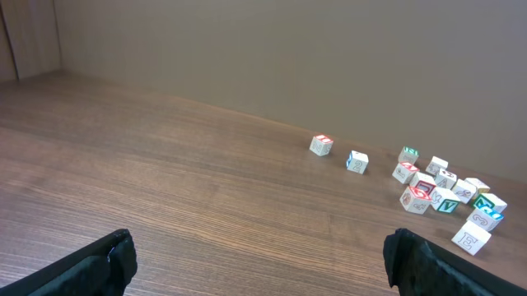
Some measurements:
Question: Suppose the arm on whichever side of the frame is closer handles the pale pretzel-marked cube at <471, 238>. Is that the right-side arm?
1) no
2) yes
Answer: 2

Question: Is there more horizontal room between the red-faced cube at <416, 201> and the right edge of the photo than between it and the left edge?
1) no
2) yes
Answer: 1

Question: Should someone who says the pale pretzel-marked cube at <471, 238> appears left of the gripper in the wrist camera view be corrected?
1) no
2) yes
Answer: 2

